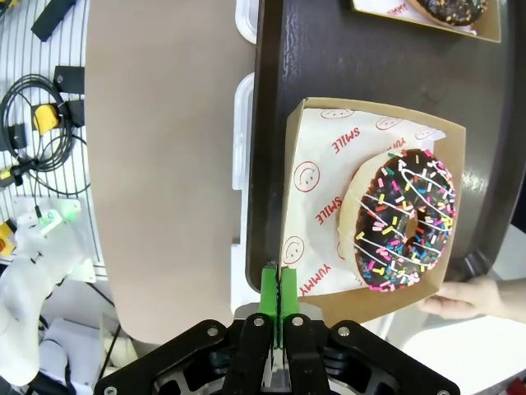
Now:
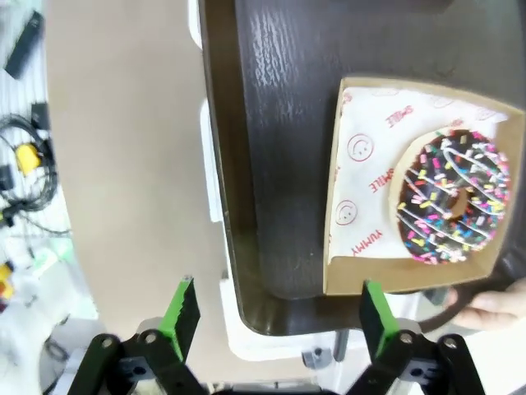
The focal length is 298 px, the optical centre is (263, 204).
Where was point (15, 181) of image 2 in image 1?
[27, 140]
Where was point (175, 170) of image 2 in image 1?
[202, 140]
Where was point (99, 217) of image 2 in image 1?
[122, 177]
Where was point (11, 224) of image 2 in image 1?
[19, 182]
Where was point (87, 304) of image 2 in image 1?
[87, 265]
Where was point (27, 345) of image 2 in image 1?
[30, 300]
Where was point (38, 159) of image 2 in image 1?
[56, 120]
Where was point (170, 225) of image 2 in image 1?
[190, 189]
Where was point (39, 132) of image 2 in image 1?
[61, 93]
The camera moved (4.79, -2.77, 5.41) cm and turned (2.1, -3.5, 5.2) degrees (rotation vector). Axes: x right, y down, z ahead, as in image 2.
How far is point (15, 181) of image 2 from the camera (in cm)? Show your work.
In image 1: (27, 140)
Lens distortion: too large to triangulate
Depth by eye ~ 52.9 cm
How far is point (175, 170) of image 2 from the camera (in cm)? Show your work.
In image 1: (202, 140)
Lens distortion: small
Corrected for the turn = (202, 140) rotated by (-2.1, 3.5, -5.2) degrees = (216, 157)
Disparity in x = 216 - 175 = 41 px
Pixels from centre = 216 - 263 = -47 px
Depth = (focal length * move right - pixels from centre * move ahead) / disparity = (298 * 4.79 - (-47) * 5.41) / 41 = (1427.42 - (-254.27)) / 41 = 1681.69 / 41 = 41.0 cm
